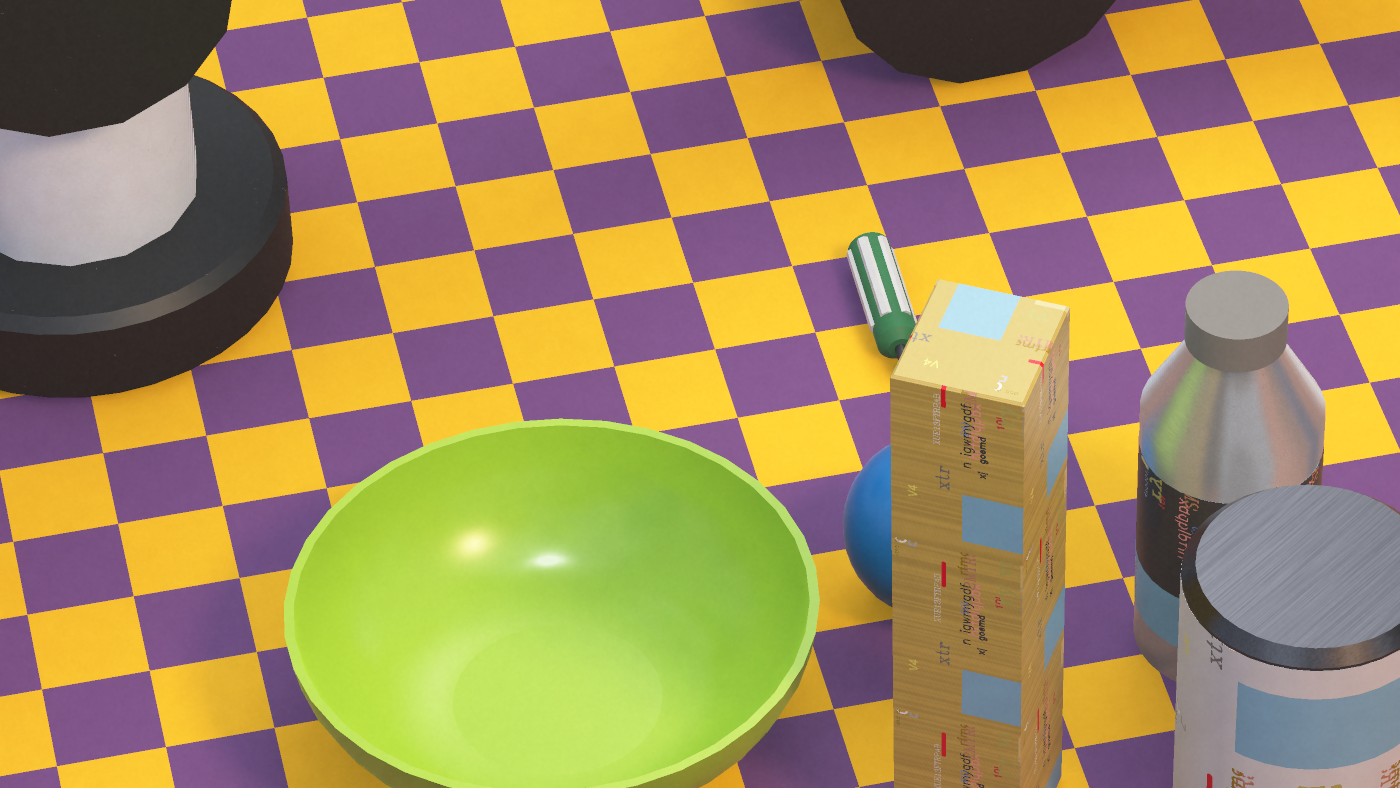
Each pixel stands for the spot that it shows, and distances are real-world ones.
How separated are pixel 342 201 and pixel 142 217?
9.5cm

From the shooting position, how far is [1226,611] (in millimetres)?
1689

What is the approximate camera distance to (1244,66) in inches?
80.09

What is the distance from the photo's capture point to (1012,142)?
79.09 inches

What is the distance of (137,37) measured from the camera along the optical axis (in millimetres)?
1847

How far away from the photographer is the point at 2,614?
6.098ft

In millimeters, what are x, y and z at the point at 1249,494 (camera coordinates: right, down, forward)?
(158, 29, 1729)

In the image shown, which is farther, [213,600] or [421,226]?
[421,226]

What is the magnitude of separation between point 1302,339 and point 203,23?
369 millimetres

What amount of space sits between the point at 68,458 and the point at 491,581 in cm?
15.3

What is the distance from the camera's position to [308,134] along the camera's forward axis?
2.022 m

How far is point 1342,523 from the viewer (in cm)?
171.4

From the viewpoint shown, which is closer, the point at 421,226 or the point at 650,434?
the point at 650,434

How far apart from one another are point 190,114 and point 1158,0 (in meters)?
0.346

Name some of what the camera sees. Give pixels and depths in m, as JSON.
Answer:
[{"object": "screwdriver", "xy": [882, 292], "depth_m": 1.934}]

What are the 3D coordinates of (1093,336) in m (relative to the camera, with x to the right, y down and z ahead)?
(0.127, -0.019, 1.938)

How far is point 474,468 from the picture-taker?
1.850 metres

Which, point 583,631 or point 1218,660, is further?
point 583,631
